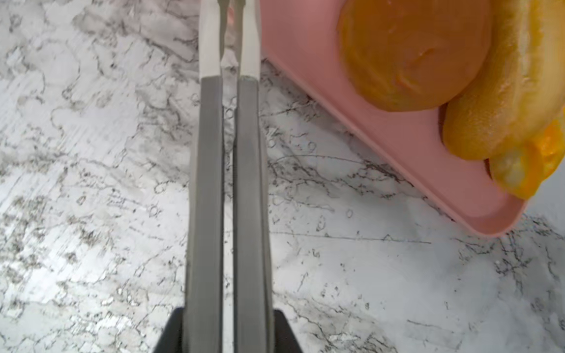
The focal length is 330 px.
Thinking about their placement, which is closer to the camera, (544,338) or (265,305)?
(265,305)

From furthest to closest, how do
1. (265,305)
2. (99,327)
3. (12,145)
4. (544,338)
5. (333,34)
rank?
(544,338), (333,34), (99,327), (12,145), (265,305)

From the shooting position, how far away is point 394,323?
272 mm

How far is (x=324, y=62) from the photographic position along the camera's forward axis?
21.7 centimetres

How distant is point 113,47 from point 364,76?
5.82 inches

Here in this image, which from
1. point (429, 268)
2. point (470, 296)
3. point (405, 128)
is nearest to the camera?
point (405, 128)

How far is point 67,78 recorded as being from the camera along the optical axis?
160 millimetres

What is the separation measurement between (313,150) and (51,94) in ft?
0.527

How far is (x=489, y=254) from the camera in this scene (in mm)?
302

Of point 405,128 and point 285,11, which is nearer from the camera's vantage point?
point 285,11

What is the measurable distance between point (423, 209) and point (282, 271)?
0.117 meters

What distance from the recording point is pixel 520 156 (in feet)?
0.841

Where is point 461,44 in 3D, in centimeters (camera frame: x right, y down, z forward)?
(9.9, -7.1, 19.8)

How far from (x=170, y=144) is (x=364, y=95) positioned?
126mm

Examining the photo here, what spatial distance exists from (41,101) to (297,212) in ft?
0.543

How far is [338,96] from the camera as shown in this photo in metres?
0.225

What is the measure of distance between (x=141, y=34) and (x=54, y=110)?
62 millimetres

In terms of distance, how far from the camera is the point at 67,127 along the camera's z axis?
0.164 metres

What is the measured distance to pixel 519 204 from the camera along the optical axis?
0.288 m

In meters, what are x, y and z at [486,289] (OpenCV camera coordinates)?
(0.159, 0.082, 0.305)

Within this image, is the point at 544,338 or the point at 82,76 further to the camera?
the point at 544,338

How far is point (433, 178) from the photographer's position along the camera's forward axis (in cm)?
26.5

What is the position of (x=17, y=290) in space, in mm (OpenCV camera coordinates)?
(-145, 59, 166)
